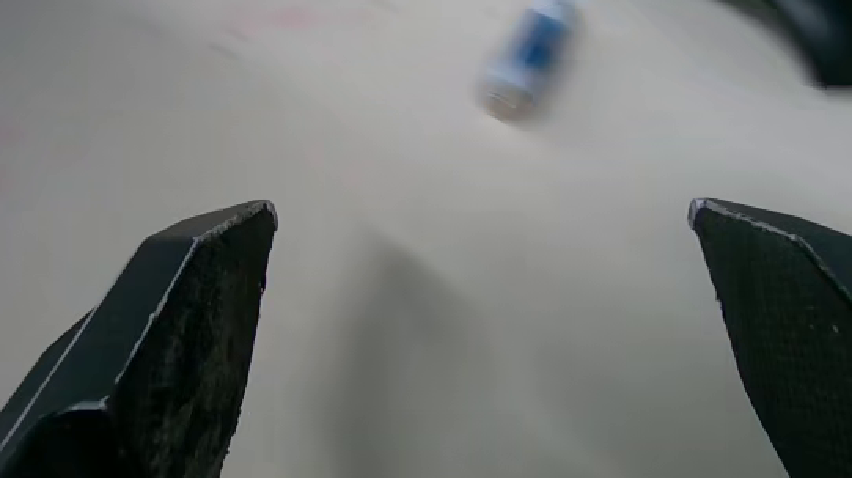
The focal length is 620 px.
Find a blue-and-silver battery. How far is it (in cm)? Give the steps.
Position in the image: (516, 76)
Edges: (509, 45), (552, 69)
Apparent size = sqrt((552 - 509)**2 + (69 - 45)**2) = 49 px
Physical size ~ 1.4 cm
Distance from the camera = focal length * physical size / apparent size = 620 * 1.4 / 49 = 17.7 cm
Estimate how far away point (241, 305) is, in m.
0.083
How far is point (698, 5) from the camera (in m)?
0.202
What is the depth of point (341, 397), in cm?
11.7
